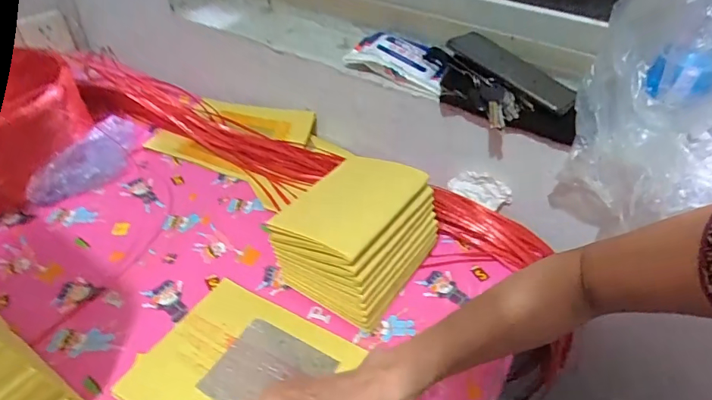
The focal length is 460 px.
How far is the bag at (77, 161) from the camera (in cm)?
67.3
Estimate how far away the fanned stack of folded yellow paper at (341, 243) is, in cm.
52.2
